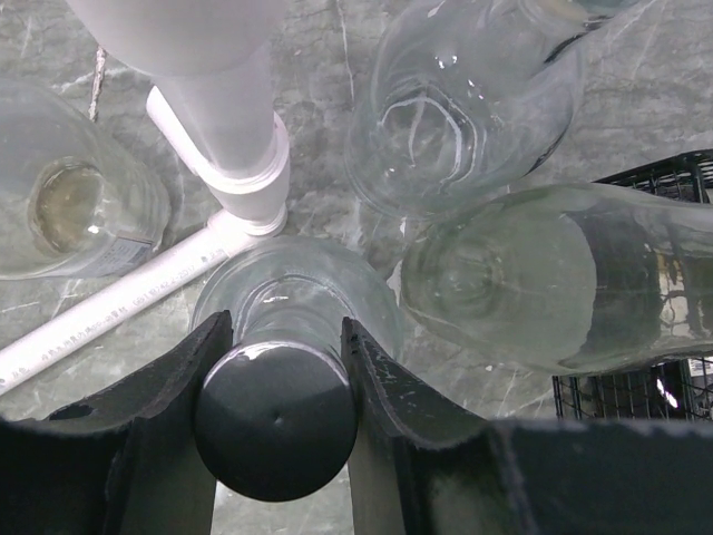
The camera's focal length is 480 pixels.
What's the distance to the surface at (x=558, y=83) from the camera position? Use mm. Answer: 191 mm
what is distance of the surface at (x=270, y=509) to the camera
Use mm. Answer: 329 mm
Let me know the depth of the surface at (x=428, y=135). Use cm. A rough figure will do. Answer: 22 cm
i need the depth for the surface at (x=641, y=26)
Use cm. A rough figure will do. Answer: 37 cm
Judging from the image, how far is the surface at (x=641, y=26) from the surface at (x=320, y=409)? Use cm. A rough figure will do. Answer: 40 cm
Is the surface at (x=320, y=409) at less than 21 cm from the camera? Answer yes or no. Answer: yes
